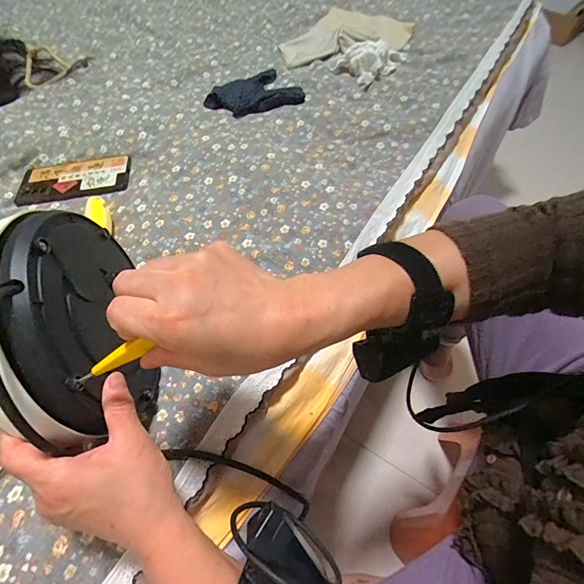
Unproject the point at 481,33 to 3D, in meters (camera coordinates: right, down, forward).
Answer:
(0.346, -0.475, 0.649)

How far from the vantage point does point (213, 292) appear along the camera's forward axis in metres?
0.209

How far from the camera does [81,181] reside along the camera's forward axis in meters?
0.512

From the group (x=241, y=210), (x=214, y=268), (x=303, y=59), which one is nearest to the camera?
(x=214, y=268)

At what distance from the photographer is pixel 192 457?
345 millimetres

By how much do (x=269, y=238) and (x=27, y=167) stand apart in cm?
41.5

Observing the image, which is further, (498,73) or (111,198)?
(498,73)

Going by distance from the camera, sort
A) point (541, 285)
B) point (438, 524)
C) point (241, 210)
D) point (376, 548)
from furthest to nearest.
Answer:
point (376, 548)
point (438, 524)
point (241, 210)
point (541, 285)

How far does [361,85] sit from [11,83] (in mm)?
695

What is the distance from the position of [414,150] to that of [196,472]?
54.4cm

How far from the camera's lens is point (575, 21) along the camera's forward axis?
142.2cm

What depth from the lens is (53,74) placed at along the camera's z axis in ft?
2.250

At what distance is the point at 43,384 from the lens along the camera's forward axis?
0.230m

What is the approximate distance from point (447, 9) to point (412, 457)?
936 millimetres

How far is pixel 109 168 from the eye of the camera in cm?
52.6

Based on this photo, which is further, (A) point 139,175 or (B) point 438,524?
(B) point 438,524

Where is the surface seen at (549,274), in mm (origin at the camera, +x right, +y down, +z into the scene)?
(183, -13, 257)

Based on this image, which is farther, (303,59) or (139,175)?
(303,59)

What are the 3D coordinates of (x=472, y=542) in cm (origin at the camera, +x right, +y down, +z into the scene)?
(19.8, 27.6, 40.0)

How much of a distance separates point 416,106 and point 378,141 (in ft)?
0.296

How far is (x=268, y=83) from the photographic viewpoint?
621mm

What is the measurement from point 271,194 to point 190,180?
0.124m

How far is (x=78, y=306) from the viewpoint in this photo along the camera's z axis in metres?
0.271
